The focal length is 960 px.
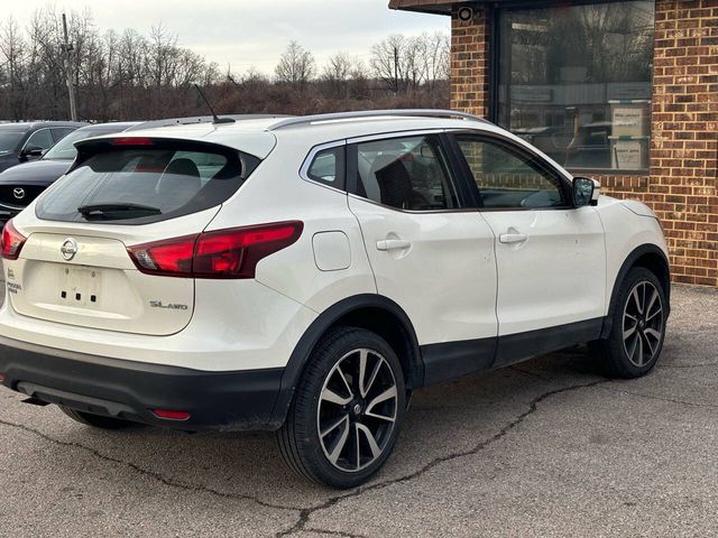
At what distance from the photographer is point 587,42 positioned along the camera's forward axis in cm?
1012

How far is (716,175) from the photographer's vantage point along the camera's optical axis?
923 cm

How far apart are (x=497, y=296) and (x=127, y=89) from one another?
212 feet

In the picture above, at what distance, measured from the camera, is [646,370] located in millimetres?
6273

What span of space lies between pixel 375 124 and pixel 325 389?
1.39 metres

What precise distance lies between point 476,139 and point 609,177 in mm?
4875

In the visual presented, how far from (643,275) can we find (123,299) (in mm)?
3577

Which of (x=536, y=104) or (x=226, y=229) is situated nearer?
(x=226, y=229)

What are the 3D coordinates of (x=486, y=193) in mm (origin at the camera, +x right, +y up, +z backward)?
(688, 409, -5203)

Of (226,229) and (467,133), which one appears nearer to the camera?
(226,229)

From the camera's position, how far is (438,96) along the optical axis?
74312 millimetres

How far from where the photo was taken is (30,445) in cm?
508

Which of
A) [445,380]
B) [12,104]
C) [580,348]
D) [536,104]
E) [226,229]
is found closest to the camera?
[226,229]

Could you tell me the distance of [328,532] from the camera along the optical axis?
393 cm

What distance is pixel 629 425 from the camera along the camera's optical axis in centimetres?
524

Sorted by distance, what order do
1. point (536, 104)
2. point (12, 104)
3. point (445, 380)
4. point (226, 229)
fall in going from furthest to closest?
point (12, 104)
point (536, 104)
point (445, 380)
point (226, 229)

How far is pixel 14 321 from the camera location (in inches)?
177

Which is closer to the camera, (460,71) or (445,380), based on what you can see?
(445,380)

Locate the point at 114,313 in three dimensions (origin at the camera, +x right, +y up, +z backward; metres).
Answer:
(-1.03, -0.19, -4.08)

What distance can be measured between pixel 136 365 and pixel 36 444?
59.3 inches

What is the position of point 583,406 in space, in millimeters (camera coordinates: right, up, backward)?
(1317, -804, -5633)

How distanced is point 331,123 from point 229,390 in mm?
1474

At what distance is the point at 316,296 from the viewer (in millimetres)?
4129
